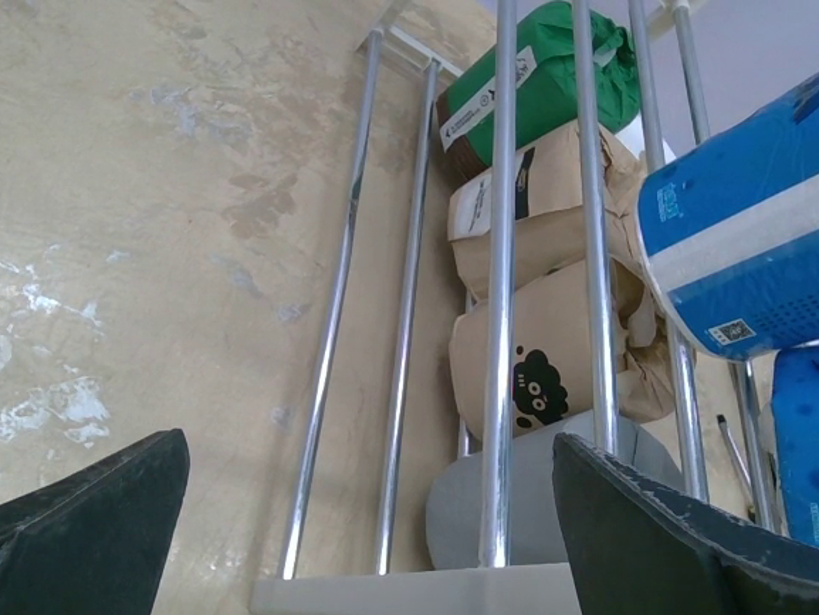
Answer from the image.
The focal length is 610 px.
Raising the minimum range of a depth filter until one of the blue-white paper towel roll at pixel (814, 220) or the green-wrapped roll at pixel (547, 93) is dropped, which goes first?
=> the blue-white paper towel roll
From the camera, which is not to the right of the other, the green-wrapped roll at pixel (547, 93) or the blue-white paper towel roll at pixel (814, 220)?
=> the green-wrapped roll
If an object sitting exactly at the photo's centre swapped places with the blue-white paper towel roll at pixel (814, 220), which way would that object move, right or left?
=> right
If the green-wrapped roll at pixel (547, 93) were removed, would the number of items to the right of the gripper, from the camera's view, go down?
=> yes
